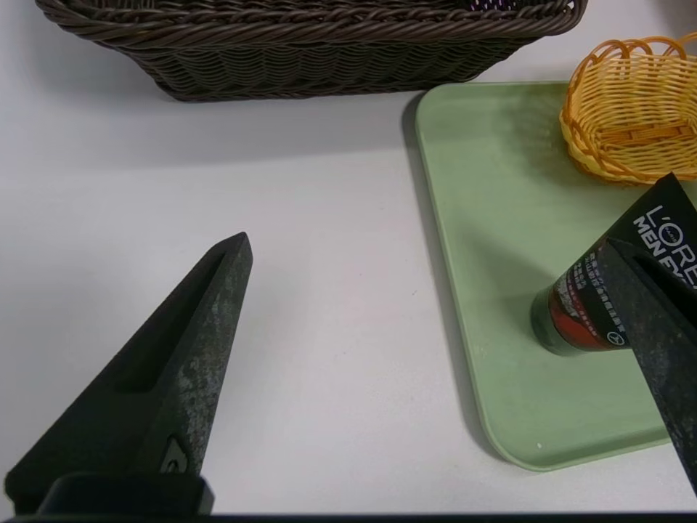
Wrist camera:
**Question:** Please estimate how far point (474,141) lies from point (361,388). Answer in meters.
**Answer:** 0.196 m

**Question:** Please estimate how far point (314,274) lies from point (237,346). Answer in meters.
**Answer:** 0.063 m

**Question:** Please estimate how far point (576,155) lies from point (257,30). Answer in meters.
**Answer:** 0.229 m

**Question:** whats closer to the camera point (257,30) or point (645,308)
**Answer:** point (645,308)

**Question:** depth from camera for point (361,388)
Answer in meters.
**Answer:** 0.275 m

